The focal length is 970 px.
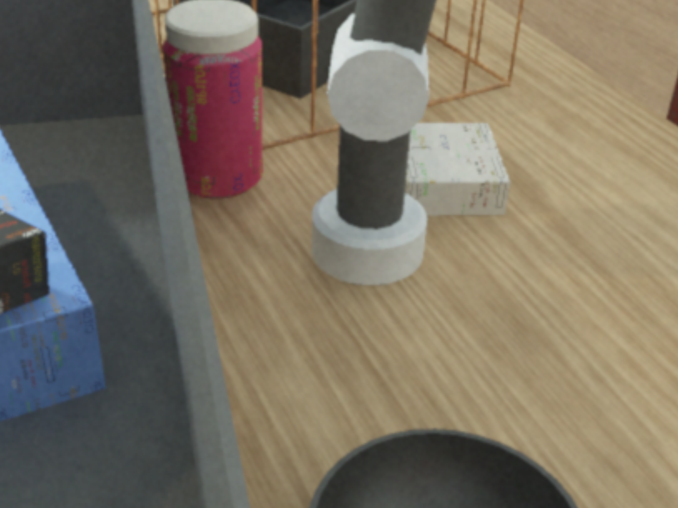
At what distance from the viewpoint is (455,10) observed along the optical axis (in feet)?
3.196

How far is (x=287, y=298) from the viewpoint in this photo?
593 mm

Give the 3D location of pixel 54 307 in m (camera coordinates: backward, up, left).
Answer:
(-0.482, -0.027, 0.142)

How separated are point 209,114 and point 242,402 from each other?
0.209m

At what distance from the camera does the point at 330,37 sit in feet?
2.668

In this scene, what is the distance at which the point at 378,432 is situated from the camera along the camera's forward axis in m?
0.506

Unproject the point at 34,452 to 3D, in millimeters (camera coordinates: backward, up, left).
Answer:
(-481, -99, 153)

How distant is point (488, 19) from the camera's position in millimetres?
960

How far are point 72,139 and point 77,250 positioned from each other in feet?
0.485

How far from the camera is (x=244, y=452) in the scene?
49.1 cm

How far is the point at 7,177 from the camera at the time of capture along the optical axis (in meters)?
0.579

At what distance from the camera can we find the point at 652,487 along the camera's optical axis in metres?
0.483

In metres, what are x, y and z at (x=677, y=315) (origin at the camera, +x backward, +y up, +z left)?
(-0.594, -0.037, -0.204)

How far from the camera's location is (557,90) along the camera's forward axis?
0.837 meters
